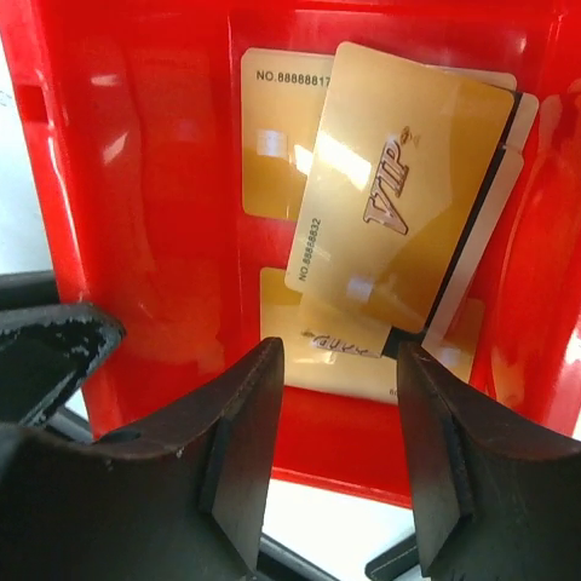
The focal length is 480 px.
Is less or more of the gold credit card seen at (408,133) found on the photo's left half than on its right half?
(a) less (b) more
a
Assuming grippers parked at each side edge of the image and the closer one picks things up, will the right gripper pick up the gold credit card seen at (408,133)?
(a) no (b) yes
b
